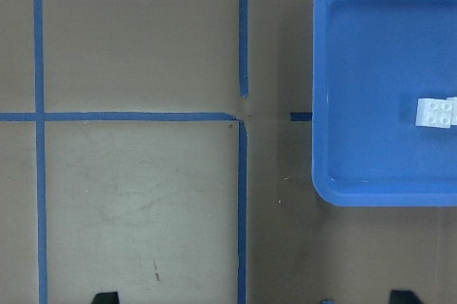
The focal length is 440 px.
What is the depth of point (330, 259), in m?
0.530
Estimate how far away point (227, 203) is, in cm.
52.5
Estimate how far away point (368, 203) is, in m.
0.495
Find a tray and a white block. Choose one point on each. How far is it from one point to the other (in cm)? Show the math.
Tray: pixel (404, 36), depth ≈ 51.4 cm
White block: pixel (433, 113), depth ≈ 50.0 cm
Difference in the image plane ≈ 9.5 cm
Depth difference = 51.4 − 50.0 = 1.4 cm
Total distance = √(difference in the image plane² + depth difference²) = √(9.5² + 1.4²) = 9.6 cm
